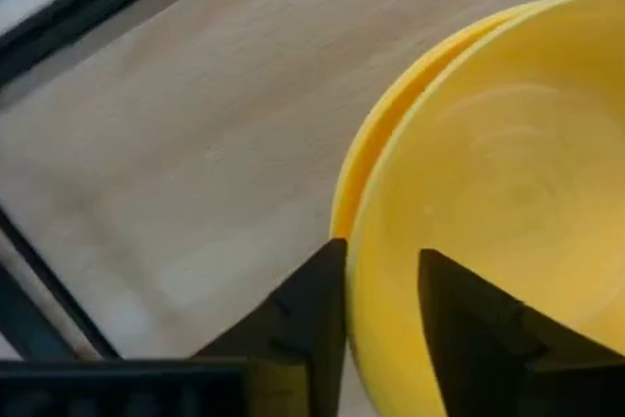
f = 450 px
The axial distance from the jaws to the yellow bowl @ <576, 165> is 0.039 m.
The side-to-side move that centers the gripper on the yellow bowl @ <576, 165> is 0.065 m to the right.
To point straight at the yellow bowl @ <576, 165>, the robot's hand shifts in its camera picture up.
